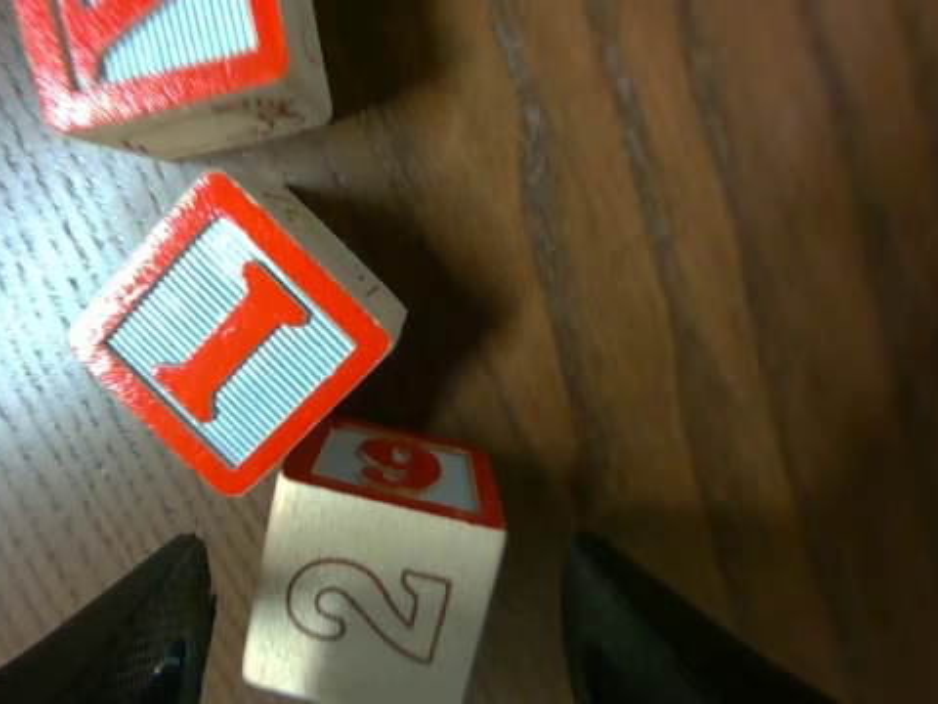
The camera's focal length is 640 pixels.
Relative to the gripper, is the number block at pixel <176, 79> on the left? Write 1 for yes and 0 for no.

1

